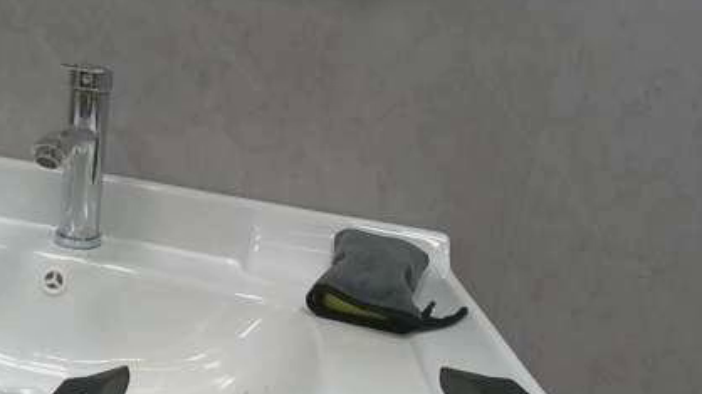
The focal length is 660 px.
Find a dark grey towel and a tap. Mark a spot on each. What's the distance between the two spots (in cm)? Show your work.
Dark grey towel: pixel (368, 287), depth ≈ 59.8 cm
Tap: pixel (73, 150), depth ≈ 62.8 cm
Gap in the image plane ≈ 30.6 cm
Depth gap = 62.8 - 59.8 = 3.0 cm
Straight-line distance = sqrt(gap in the image plane^2 + depth gap^2) = sqrt(30.6^2 + 3.0^2) = 30.7 cm
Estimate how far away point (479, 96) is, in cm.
71.9
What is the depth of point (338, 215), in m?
0.751
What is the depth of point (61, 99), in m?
0.754
